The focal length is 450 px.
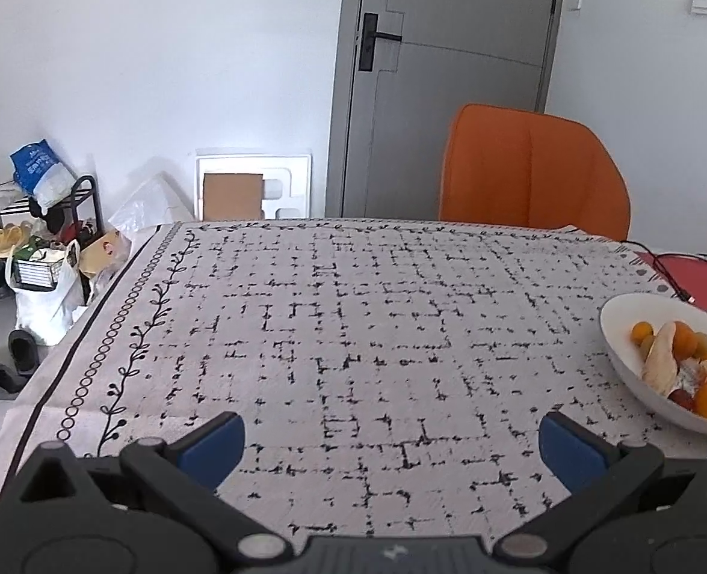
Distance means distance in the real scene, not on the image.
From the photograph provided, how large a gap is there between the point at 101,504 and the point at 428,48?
1.794 meters

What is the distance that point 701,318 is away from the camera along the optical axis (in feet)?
1.224

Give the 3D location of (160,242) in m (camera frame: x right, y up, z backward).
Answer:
(-0.238, 0.056, -0.514)

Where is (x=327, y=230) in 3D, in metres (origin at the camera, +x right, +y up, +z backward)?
(-0.034, 0.072, -0.568)

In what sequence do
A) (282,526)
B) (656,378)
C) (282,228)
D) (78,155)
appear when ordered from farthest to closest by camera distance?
(78,155) → (282,228) → (656,378) → (282,526)

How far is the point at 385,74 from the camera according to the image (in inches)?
62.29

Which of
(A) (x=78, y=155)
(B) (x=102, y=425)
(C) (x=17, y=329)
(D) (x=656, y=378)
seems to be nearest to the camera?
(B) (x=102, y=425)

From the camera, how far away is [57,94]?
1.442 metres

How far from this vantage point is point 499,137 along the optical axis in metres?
0.829

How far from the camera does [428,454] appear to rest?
0.269m

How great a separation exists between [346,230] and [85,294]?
4.640ft

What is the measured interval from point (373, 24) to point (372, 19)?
22mm

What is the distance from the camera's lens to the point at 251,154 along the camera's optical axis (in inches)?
66.61

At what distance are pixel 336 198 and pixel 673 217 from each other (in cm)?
125.3

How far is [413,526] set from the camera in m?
0.221

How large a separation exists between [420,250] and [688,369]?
33.1 cm

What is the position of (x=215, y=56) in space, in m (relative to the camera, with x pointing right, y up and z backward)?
(-0.540, 0.880, -1.492)

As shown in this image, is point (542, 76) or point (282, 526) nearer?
point (282, 526)

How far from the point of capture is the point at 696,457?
25.3 centimetres

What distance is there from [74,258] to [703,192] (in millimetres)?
2008

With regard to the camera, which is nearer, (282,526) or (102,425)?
(282,526)

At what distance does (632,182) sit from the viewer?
45.99 inches
